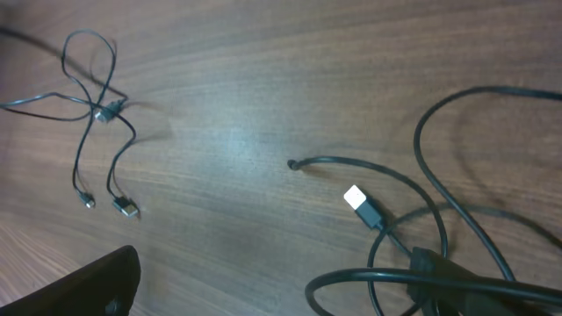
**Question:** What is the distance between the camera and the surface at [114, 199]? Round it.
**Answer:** Approx. 0.34 metres

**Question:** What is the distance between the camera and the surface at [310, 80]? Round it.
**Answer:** Approx. 0.24 metres

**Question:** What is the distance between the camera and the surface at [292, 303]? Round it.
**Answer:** Approx. 0.21 metres

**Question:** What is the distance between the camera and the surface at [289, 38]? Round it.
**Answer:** Approx. 0.26 metres

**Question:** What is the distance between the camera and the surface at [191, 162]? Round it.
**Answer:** Approx. 0.29 metres

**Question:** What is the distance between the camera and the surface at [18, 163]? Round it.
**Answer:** Approx. 0.52 metres

